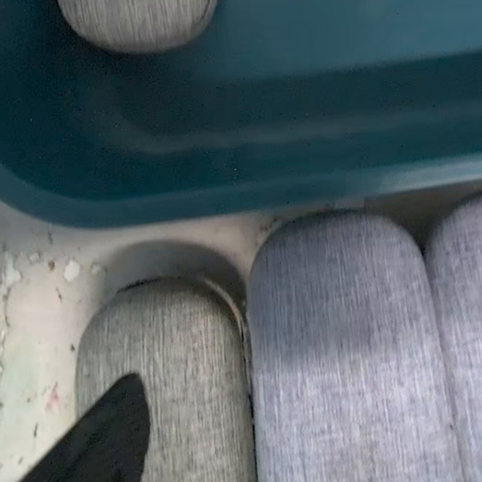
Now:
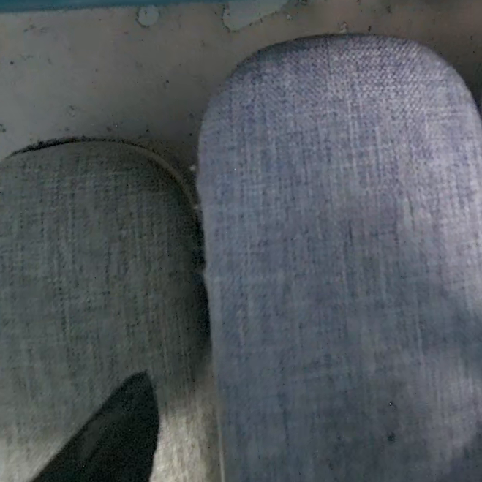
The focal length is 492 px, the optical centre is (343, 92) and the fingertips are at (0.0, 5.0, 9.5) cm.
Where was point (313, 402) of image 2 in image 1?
[321, 456]
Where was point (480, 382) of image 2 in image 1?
[427, 443]
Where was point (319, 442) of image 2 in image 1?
out of view
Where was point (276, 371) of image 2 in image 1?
[297, 436]
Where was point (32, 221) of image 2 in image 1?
[136, 339]
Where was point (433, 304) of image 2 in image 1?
[394, 390]
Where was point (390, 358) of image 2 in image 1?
[368, 427]
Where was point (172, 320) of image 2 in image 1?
[227, 406]
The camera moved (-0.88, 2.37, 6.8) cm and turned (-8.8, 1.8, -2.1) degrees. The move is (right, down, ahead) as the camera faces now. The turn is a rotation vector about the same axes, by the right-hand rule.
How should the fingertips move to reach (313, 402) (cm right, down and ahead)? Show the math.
Same point in image 1: (321, 456)
Lens distortion: small, but non-square pixels can throw off triangulation
Estimated depth ≈ 9.0 cm
Right of the camera ≈ -0.5 cm
Down from the camera ≈ 5.3 cm
From the fingertips = (right, down, depth) - fingertips = (-0.5, 5.3, 9.0) - (0.0, 5.0, 9.5) = (-0.5, 0.3, -0.5) cm
Between the fingers? yes
